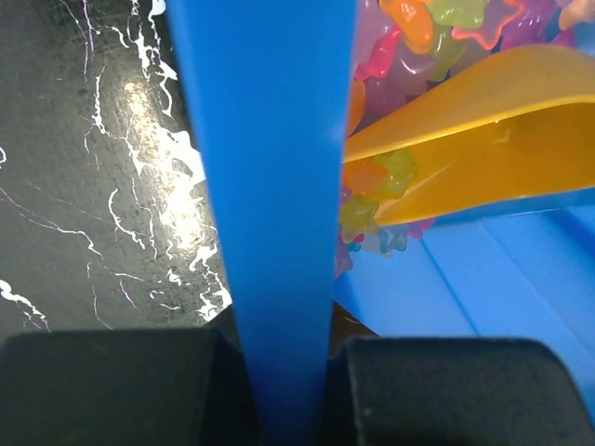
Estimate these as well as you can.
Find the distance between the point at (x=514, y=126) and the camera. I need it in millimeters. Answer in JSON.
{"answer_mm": 151}
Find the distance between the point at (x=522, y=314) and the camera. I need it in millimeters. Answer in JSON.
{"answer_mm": 157}
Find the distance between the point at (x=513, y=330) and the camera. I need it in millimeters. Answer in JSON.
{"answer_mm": 151}
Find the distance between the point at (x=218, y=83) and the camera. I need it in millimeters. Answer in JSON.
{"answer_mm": 31}
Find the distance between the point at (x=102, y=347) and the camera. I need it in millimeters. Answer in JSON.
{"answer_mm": 33}
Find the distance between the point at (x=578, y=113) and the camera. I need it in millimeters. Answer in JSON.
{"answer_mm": 134}
